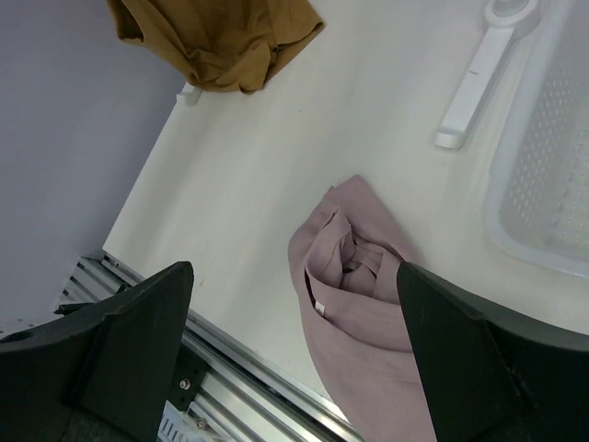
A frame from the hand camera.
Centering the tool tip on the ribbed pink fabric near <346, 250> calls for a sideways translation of 2.2 in to the right.
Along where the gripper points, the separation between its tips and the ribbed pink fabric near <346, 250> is 6.1 in.
